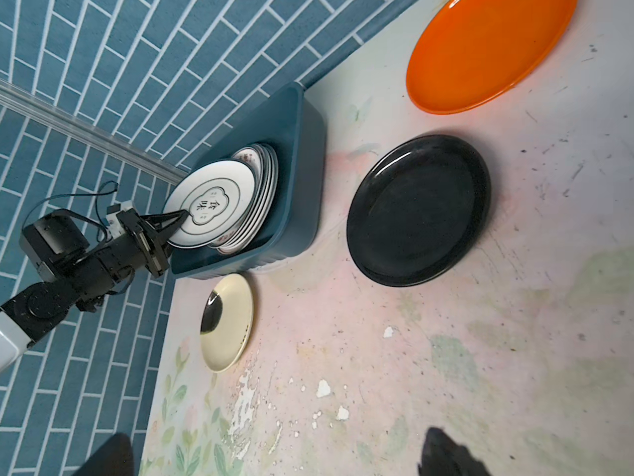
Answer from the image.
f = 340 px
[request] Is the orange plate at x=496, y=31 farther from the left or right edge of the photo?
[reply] Left
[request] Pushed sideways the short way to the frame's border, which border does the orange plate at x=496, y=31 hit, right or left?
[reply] Right
